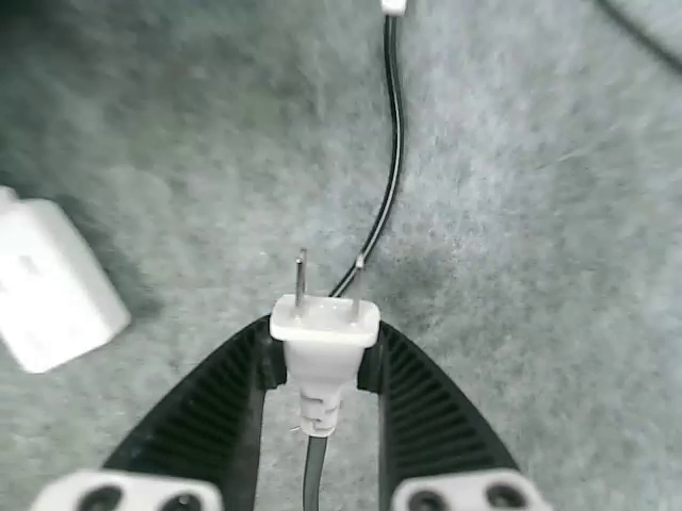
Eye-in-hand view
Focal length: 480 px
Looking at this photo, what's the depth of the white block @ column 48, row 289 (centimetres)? Roughly 14.6cm
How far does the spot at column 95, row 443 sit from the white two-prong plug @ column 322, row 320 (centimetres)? Roughly 12.6cm
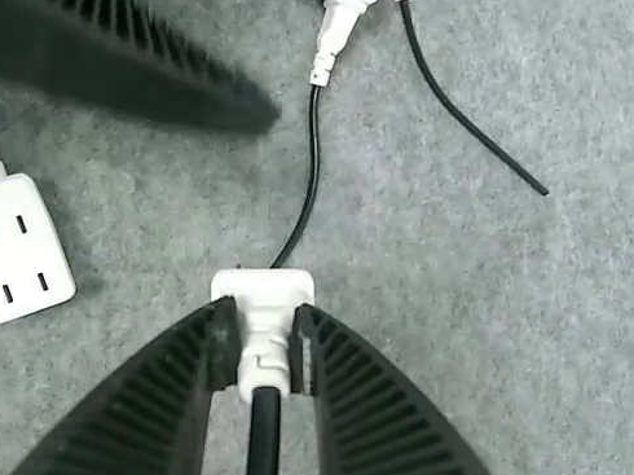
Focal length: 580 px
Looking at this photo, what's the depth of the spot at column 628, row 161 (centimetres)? Roughly 33.6cm
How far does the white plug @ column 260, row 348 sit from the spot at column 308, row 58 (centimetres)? Roughly 17.2cm
